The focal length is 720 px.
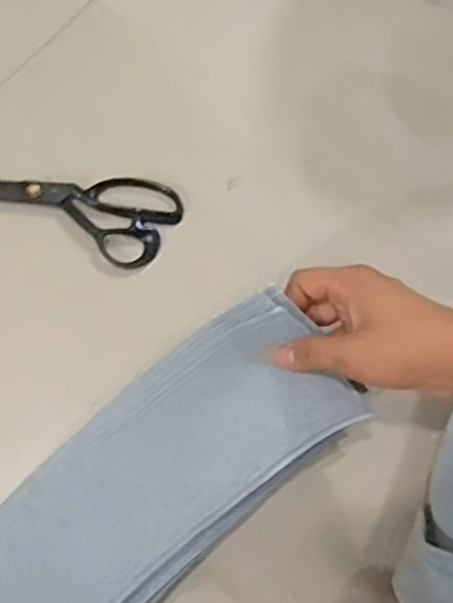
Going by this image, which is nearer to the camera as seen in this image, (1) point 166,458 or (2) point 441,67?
(1) point 166,458

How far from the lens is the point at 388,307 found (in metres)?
0.43

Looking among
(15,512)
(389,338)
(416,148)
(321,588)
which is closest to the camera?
(389,338)

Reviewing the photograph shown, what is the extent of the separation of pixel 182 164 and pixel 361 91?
17.0 centimetres

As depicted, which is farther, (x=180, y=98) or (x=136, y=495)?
(x=180, y=98)

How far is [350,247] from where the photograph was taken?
2.071 feet

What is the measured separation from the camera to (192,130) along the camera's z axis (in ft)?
2.13

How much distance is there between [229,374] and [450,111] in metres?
0.34

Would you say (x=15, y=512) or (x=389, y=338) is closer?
(x=389, y=338)

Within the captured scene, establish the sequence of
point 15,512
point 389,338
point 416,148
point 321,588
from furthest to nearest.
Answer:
point 416,148 > point 321,588 > point 15,512 > point 389,338

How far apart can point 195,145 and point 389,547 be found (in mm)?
377

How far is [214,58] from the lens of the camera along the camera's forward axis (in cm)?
66.6

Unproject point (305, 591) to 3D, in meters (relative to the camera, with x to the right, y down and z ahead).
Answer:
(0.060, 0.221, 0.534)

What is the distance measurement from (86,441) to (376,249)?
29.9 centimetres

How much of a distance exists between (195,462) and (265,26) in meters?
0.42

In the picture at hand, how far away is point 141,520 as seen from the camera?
482 millimetres

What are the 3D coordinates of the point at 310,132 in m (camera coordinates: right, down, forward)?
(0.073, -0.149, 0.653)

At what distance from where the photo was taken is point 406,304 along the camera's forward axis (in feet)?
1.42

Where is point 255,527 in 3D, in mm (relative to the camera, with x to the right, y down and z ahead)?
(22, 176, 547)

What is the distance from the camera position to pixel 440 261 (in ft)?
2.01

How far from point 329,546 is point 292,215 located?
28.5 centimetres

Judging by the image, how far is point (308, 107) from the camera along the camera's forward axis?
65.6 centimetres

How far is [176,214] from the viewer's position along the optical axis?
634 millimetres
